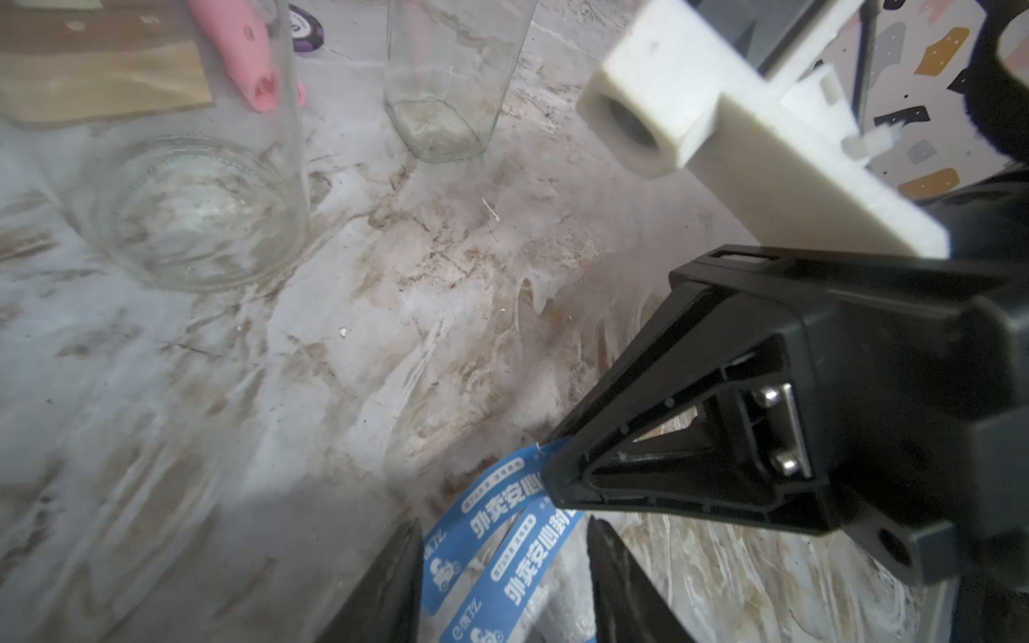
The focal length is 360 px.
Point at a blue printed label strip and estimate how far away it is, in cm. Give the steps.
Position in the image: (509, 485)
Edges: (462, 494), (498, 528)
Apparent span = √((498 - 462)² + (528 - 494)²) = 50 px
Physical span ≈ 1.6 cm
Depth = focal length · physical span / apparent span = 360 · 1.6 / 50 = 11.5 cm
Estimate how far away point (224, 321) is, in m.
0.136
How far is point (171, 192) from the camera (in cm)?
14.9
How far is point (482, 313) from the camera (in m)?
0.180
